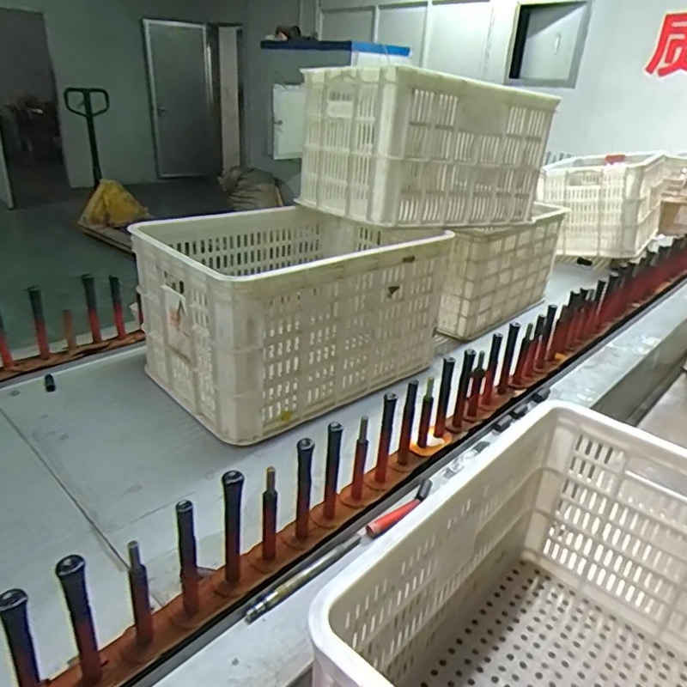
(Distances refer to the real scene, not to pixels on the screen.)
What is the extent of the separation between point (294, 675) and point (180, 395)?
55.7cm

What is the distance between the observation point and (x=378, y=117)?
943mm

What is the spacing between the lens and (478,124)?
1.037 meters

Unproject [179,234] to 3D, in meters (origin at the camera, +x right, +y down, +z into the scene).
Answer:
(-0.311, -0.205, 1.024)

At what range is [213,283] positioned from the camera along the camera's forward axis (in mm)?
777

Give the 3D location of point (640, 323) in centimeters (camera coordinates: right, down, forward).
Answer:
(81.9, -5.6, 149.5)

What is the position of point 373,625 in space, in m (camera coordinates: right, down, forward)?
(0.032, 0.293, 0.562)

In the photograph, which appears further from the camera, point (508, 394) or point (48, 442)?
point (508, 394)

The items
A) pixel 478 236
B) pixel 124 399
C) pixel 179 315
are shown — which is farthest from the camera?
pixel 478 236

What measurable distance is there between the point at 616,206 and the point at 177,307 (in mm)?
1606

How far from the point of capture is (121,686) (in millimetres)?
505

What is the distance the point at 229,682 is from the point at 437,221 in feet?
2.748

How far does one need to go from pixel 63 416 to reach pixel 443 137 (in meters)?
0.855

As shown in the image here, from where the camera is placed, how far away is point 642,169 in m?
1.807

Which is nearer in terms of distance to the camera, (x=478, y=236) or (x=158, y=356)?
(x=158, y=356)

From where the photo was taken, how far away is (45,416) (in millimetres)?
944

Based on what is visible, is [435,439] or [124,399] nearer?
[435,439]

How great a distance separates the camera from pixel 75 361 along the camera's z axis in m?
1.098

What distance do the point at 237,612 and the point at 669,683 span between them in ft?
1.969

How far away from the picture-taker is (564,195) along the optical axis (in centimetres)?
197.1

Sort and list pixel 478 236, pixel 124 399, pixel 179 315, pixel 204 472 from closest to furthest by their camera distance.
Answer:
pixel 204 472 → pixel 179 315 → pixel 124 399 → pixel 478 236

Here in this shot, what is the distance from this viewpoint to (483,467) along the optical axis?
0.655 m

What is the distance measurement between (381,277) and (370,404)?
9.67 inches
